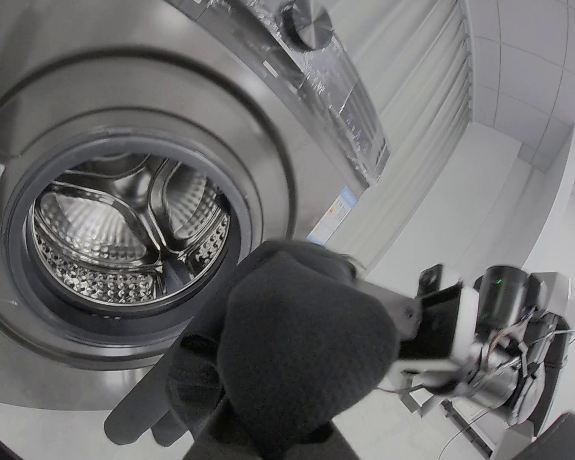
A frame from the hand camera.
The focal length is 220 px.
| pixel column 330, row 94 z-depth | 9.5 inches |
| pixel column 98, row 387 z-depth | 10.3 inches |
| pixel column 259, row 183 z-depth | 10.9 inches |
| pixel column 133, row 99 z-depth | 5.8 inches |
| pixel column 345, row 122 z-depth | 11.0 inches |
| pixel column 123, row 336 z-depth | 10.3 inches |
